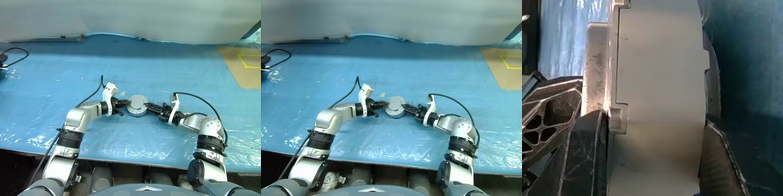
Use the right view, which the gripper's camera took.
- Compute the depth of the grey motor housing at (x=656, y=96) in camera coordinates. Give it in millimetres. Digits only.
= 88
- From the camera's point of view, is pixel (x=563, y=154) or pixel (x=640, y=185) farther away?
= pixel (x=640, y=185)
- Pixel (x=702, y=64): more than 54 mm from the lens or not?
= yep
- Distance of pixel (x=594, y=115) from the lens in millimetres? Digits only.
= 89
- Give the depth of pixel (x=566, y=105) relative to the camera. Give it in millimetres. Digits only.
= 149
